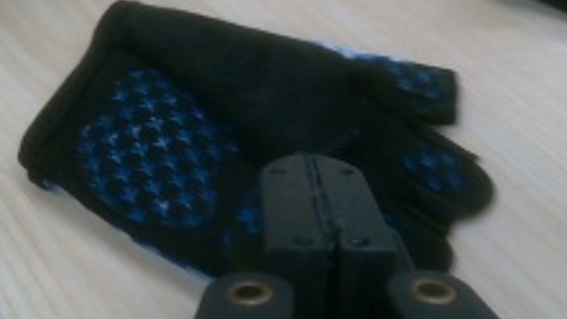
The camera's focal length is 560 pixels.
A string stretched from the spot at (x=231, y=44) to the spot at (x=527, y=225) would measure 10.2 centimeters.
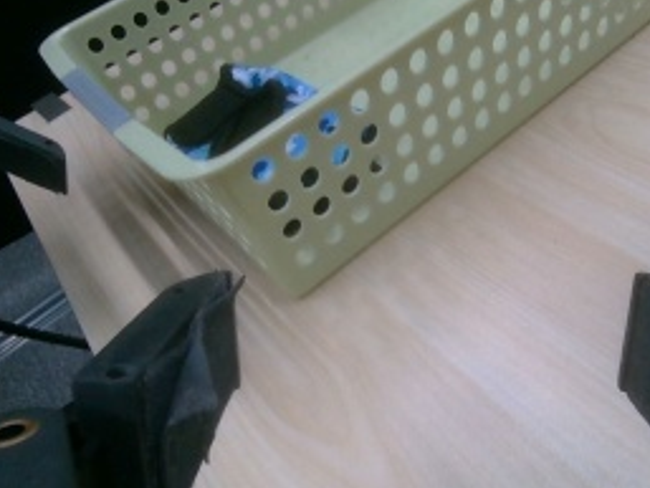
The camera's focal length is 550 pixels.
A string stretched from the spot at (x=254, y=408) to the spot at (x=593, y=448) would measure 12.4 centimeters.
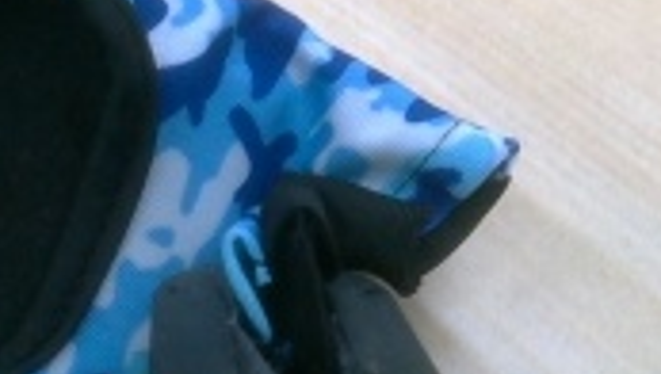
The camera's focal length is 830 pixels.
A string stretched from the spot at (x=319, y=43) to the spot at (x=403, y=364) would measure 3.9 centimeters.
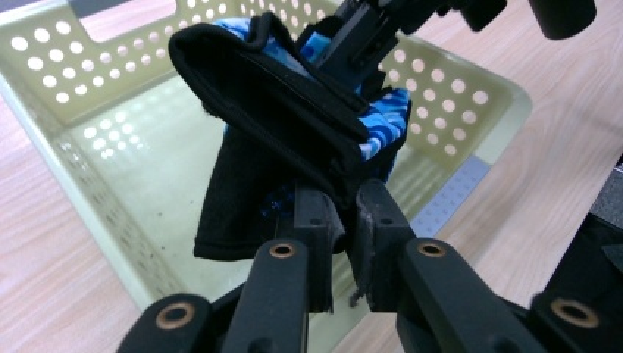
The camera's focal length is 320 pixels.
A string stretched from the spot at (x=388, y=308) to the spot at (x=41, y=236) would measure 23.8 centimeters.
